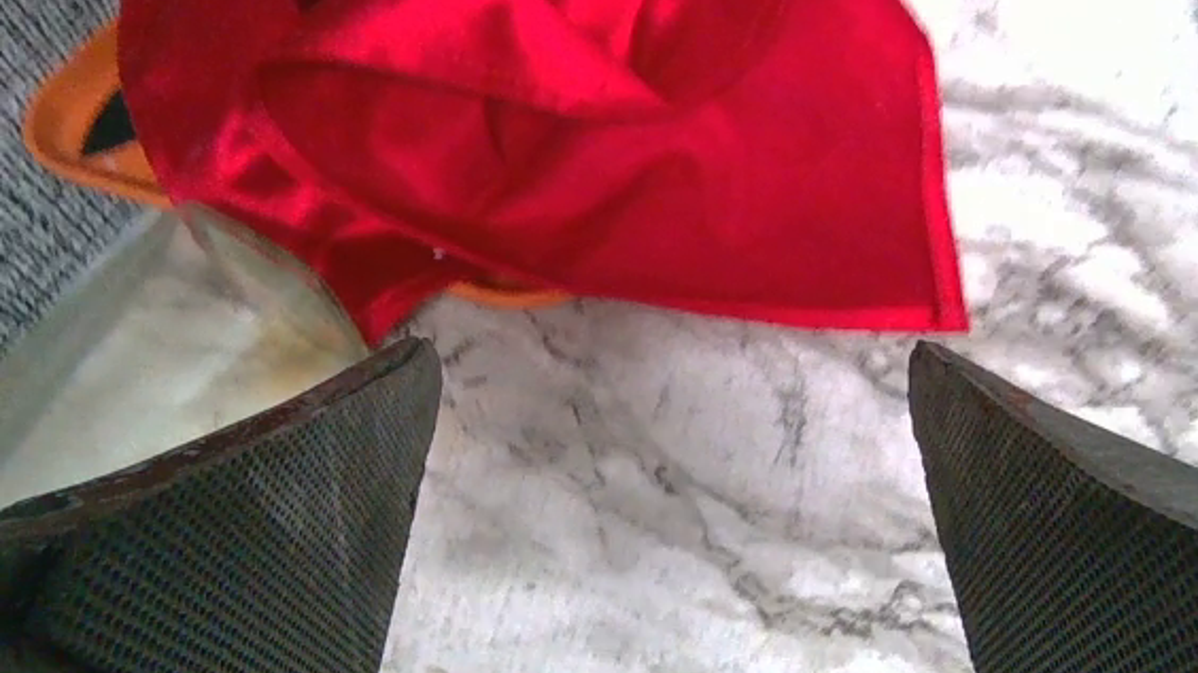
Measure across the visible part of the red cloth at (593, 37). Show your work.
Physical size ~ 26.5 cm
Edge pixels: (119, 45), (920, 33)
Size in the image = sqrt((920 - 119)**2 + (45 - 33)**2) = 801 px
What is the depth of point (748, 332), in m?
0.254
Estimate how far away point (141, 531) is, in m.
0.070
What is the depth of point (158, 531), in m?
0.072
